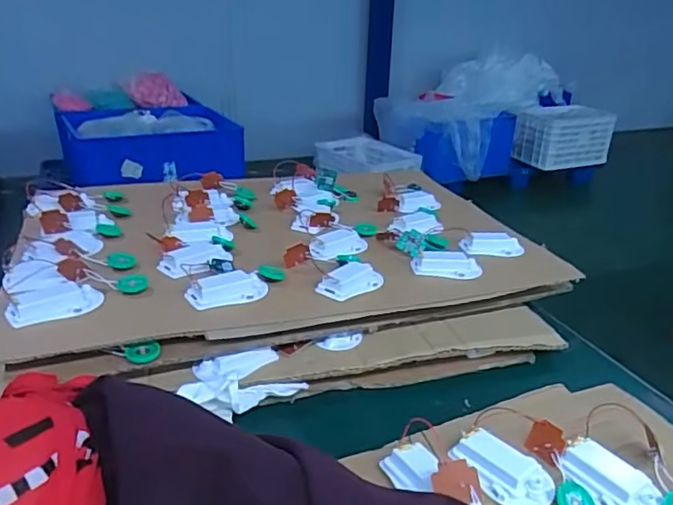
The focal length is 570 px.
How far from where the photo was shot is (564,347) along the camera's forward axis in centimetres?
61.2

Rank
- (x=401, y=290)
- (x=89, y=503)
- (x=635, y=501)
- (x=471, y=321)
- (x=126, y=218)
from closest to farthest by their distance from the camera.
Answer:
(x=89, y=503)
(x=635, y=501)
(x=401, y=290)
(x=471, y=321)
(x=126, y=218)

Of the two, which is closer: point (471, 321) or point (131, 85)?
point (471, 321)

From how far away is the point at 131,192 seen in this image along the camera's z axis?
788mm

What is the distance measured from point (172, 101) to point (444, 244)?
212.6cm

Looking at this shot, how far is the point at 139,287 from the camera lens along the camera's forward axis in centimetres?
56.0

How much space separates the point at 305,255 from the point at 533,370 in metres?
0.281

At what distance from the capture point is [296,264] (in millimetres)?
618

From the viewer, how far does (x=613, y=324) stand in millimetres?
1965

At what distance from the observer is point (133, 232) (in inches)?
27.23

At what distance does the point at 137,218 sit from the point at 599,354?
1.912 ft

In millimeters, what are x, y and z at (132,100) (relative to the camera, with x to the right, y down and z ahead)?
(-896, -666, 2567)

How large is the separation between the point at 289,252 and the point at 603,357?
369 millimetres

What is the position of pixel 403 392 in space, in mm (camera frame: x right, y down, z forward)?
(68, 143, 574)

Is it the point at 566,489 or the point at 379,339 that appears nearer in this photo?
the point at 566,489

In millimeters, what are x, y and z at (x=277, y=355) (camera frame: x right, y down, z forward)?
(-59, 102, 560)

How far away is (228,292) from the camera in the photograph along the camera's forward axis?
545mm

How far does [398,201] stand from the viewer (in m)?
0.801

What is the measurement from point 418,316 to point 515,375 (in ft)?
0.429

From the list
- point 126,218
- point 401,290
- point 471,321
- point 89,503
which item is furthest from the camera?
point 126,218

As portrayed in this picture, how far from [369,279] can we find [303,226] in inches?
6.16

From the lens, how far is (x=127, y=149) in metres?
2.232

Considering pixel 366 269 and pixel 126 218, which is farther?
pixel 126 218
